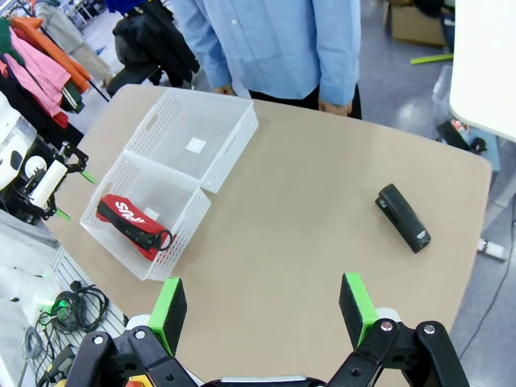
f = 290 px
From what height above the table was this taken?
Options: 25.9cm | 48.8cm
48.8cm
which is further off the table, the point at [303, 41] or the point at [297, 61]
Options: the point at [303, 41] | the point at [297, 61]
the point at [303, 41]
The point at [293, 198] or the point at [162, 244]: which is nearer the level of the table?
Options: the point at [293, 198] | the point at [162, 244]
the point at [293, 198]
